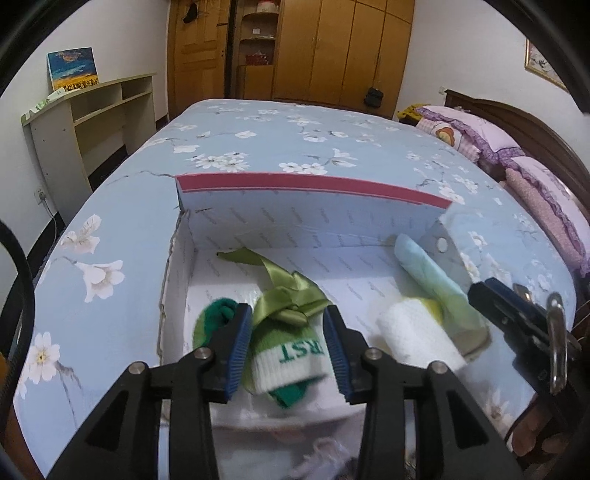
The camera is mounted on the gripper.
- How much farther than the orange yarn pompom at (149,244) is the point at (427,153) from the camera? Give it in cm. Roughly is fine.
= No orange yarn pompom in view
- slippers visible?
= No
- Can the camera see the open box right now?
= Yes
- what is distance of the sock at (291,355) to the camera
Give it in cm. Roughly is fine.
= 13
